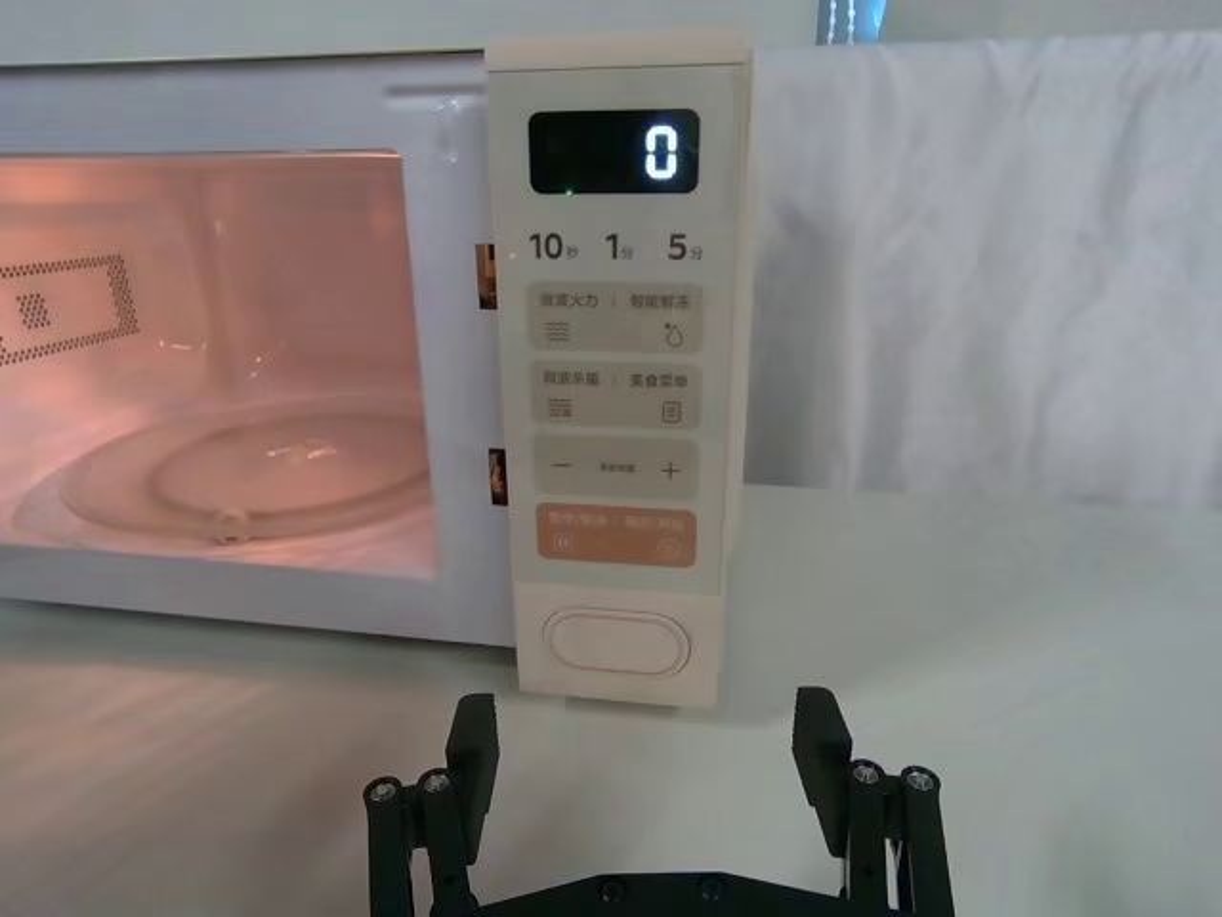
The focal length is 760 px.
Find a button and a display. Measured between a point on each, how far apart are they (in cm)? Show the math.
Button: at (615, 644), depth ~ 29.2 cm
Display: at (611, 153), depth ~ 23.0 cm
Offset across the image ~ 16.5 cm
Depth offset = 29.2 - 23.0 = 6.2 cm
Distance = sqrt(offset across the image**2 + depth offset**2) = sqrt(16.5**2 + 6.2**2) = 17.6 cm
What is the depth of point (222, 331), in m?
0.57
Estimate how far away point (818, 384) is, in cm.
60.4
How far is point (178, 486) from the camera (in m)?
0.41
